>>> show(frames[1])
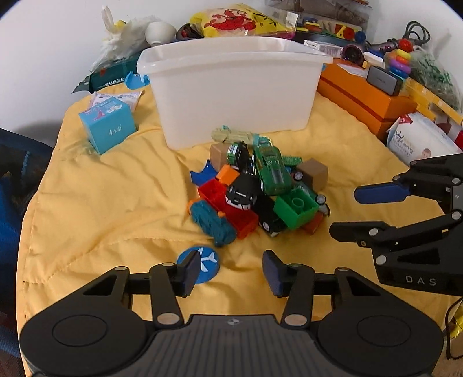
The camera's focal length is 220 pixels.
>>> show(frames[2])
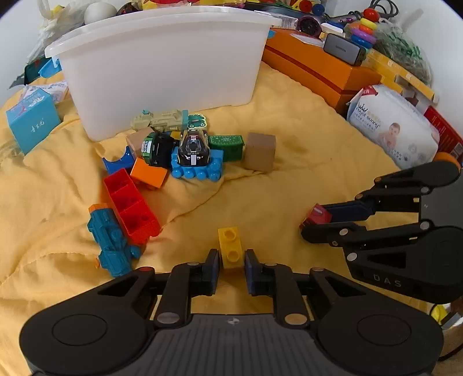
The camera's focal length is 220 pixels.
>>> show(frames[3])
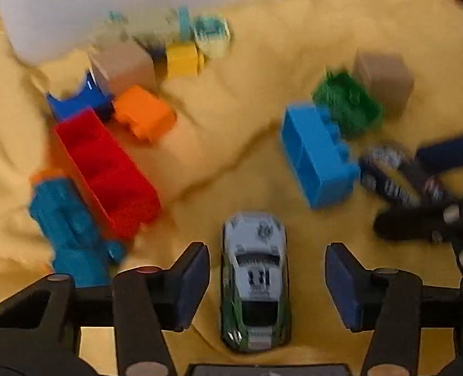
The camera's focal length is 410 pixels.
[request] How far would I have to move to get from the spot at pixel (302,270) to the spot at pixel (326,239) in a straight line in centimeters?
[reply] 2.0
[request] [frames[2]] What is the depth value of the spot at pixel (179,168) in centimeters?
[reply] 19.6
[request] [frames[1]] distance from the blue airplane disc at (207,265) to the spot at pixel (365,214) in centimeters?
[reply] 19.7
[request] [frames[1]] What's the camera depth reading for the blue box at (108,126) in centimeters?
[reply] 29.7
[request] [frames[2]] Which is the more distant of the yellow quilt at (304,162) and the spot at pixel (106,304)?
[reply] yellow quilt at (304,162)
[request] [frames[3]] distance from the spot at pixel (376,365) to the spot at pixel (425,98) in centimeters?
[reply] 22.2
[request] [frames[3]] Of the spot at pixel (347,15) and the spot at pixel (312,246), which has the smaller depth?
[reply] spot at pixel (312,246)
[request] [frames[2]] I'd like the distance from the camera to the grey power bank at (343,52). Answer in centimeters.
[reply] 25.7
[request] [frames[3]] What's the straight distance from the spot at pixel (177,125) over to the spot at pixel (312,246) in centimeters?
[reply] 10.0
